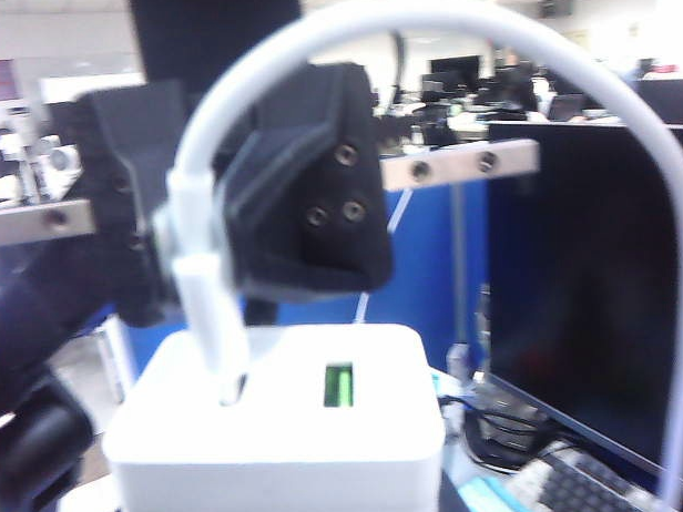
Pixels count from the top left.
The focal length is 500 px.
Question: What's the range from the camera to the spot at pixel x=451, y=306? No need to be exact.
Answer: 98 centimeters.

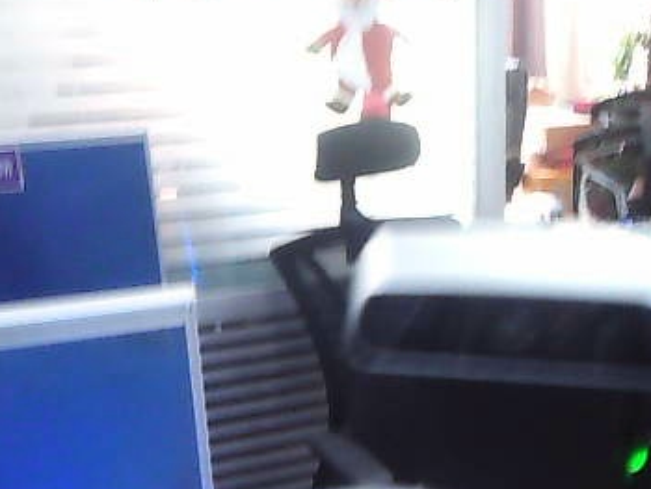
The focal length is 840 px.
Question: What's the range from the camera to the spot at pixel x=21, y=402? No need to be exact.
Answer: 68 centimeters.

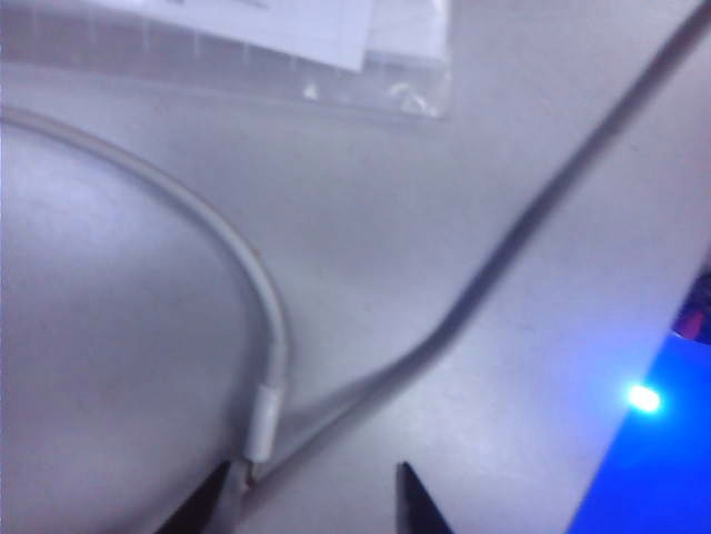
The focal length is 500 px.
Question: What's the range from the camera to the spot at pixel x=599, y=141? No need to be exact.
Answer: 16 centimeters.

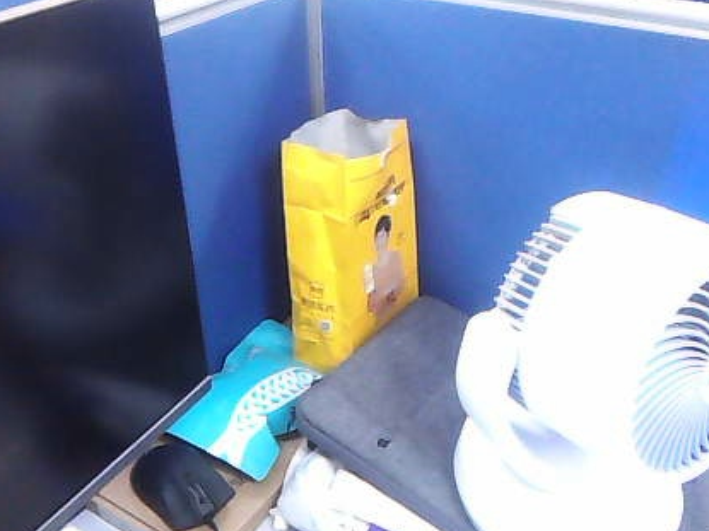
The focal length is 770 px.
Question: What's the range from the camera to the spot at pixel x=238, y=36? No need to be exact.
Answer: 81 centimeters.

